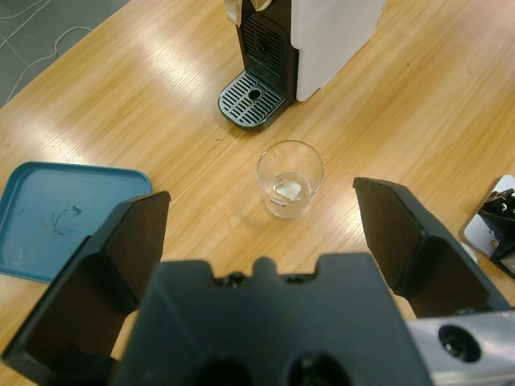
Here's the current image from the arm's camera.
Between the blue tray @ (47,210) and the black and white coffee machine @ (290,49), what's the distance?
Approximately 0.403 m.

